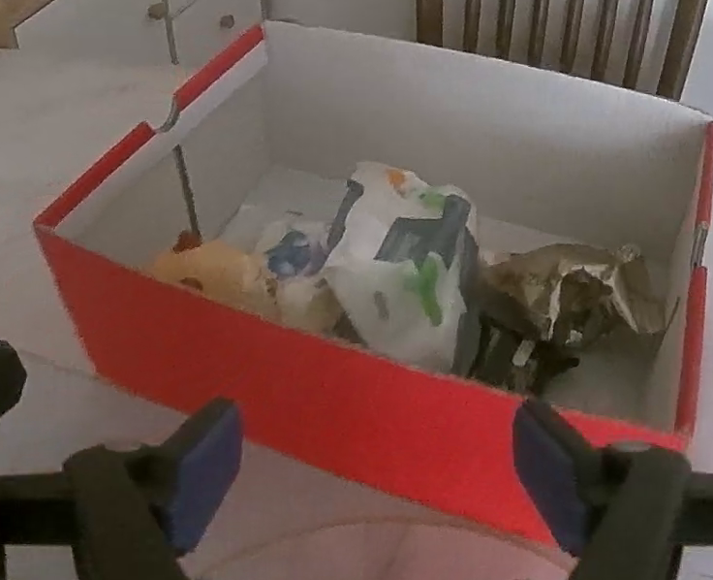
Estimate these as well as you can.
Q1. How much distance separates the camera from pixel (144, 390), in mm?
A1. It's roughly 356mm from the lens.

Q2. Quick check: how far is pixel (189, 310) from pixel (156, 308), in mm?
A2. It comes to 21mm.

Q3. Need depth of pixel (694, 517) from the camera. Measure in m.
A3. I'd estimate 0.084m.

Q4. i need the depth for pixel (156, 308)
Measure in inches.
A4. Pixel (156, 308) sits about 11.2in away.

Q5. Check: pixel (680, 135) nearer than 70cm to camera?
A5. Yes.

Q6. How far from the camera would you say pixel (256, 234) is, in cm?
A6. Depth: 44.5cm.

